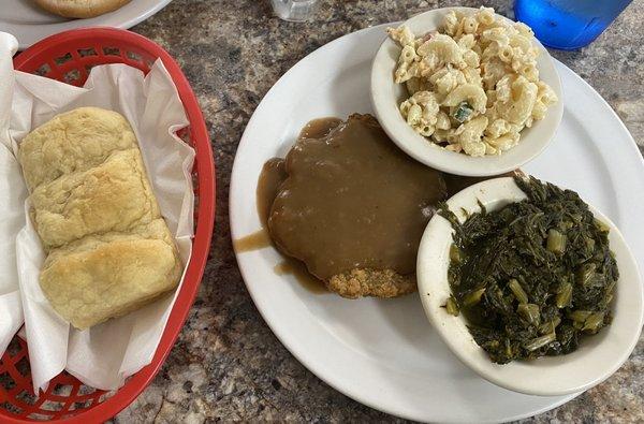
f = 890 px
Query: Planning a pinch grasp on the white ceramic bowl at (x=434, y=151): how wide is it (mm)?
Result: 116
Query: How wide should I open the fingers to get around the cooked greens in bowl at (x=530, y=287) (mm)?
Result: 135
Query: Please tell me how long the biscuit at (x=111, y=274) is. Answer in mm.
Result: 76
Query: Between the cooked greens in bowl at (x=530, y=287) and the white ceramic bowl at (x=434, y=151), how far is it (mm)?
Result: 103
